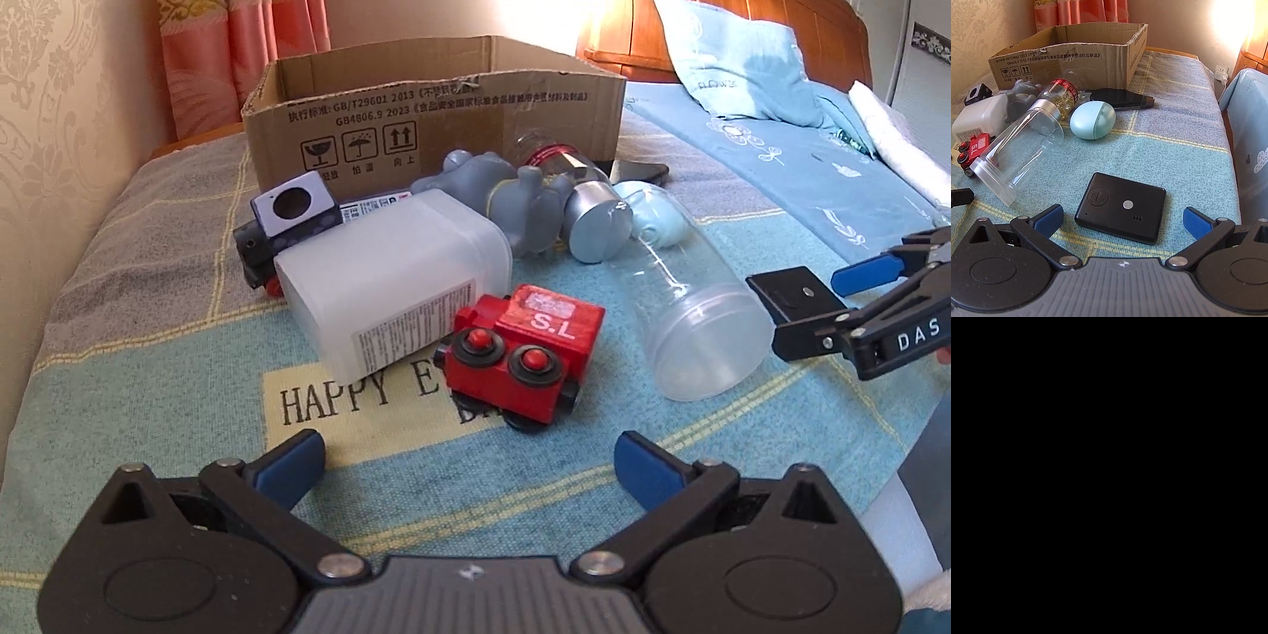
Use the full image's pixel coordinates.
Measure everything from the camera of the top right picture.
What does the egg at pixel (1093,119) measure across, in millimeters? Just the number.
51
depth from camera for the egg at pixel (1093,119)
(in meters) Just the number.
0.192
